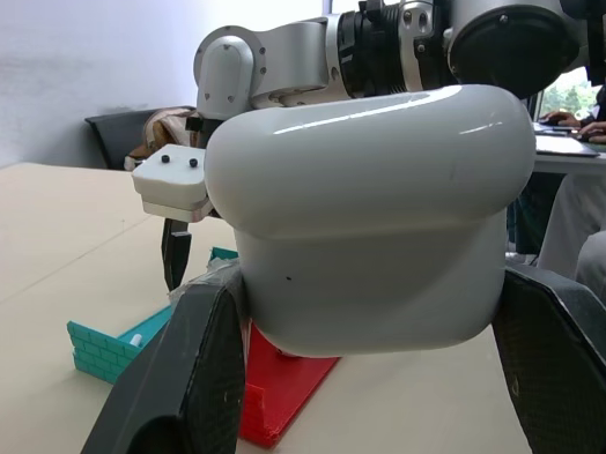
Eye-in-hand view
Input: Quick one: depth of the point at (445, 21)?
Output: 286 mm.
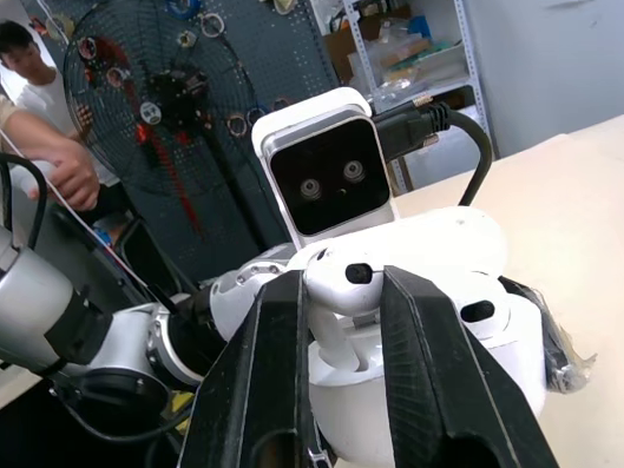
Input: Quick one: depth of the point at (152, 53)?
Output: 1138 mm.
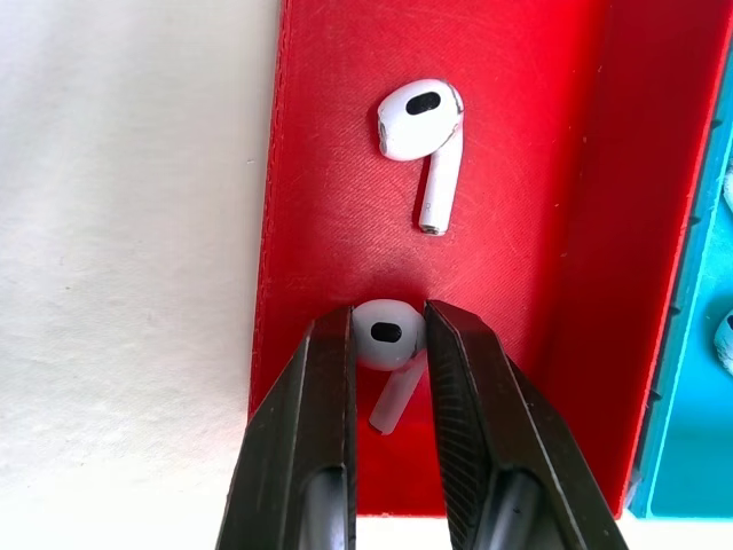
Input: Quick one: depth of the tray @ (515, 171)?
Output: 113 mm.
